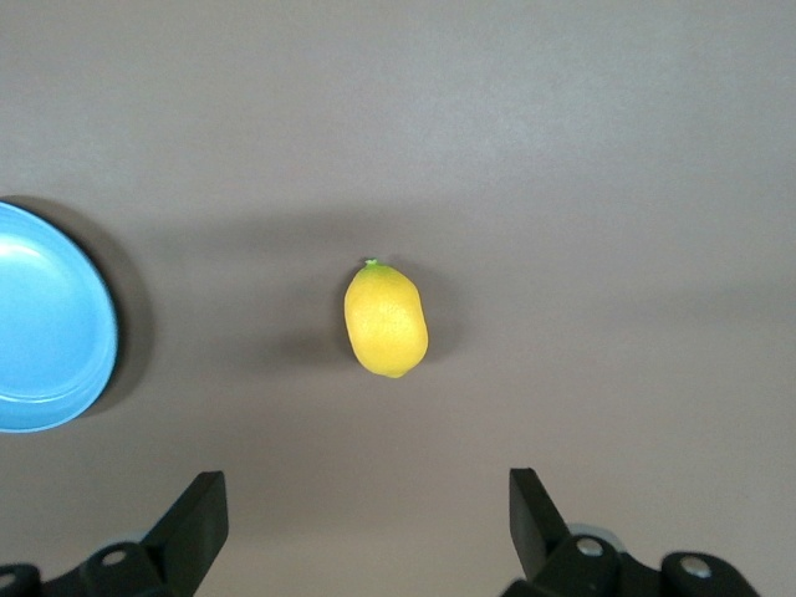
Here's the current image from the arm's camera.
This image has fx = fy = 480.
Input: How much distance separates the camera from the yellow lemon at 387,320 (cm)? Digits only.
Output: 34.1
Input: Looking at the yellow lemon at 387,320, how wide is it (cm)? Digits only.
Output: 5.8
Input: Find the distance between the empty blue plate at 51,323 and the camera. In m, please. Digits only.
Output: 0.398
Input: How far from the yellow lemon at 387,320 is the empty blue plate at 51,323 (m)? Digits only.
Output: 0.288
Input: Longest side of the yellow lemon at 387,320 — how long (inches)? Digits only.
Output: 3.6
